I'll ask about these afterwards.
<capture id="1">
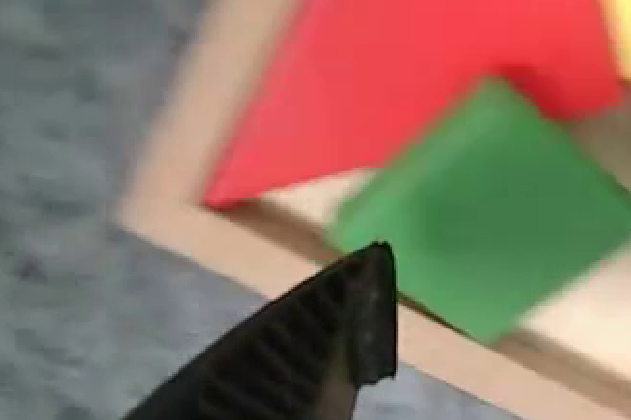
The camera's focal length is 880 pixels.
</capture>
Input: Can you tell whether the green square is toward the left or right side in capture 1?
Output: right
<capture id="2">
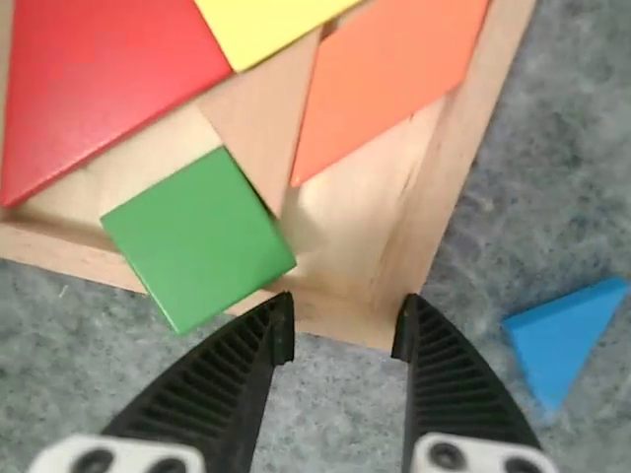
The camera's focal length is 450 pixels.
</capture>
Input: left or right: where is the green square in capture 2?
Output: left
